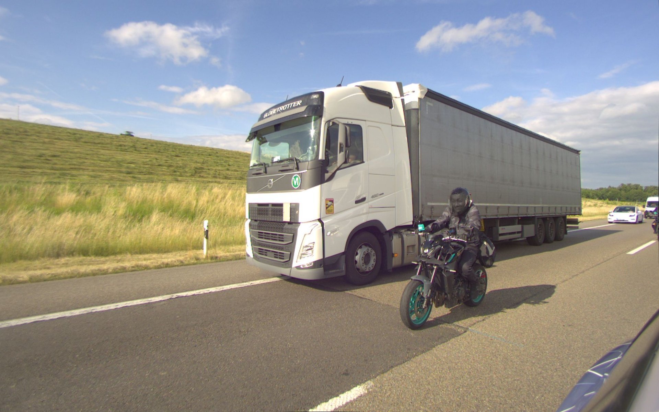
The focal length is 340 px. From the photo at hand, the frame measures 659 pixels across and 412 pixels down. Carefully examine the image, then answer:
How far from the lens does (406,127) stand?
701 cm

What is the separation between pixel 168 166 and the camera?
38533 mm

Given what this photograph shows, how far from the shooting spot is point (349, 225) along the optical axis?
19.5 feet

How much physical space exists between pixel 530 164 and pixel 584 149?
7.10m

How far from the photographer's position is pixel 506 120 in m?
10.4

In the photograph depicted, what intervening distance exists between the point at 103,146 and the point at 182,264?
46234mm

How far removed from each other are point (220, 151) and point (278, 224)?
6687 cm

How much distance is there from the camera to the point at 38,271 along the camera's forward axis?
7304 mm

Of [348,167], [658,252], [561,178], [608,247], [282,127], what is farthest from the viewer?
[561,178]

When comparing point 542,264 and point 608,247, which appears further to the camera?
point 608,247

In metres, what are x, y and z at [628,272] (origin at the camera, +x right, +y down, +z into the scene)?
(6.53, 1.47, 7.33)

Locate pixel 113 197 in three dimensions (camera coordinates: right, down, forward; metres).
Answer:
(-11.82, -0.22, 19.04)

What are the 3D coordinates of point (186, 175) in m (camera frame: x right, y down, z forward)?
(-14.25, -2.66, 35.09)

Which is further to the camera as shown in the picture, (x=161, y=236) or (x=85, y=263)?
(x=161, y=236)

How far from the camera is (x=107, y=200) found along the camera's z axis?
61.4ft

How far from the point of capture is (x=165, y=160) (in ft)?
142

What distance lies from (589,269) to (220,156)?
58.9m

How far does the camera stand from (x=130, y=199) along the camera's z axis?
65.5 ft

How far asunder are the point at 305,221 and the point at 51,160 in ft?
113

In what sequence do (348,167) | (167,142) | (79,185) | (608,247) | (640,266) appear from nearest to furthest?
(348,167), (640,266), (608,247), (79,185), (167,142)

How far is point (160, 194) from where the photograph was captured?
20.0 m

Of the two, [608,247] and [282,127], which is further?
[608,247]

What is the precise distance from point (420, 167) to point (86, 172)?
30283mm
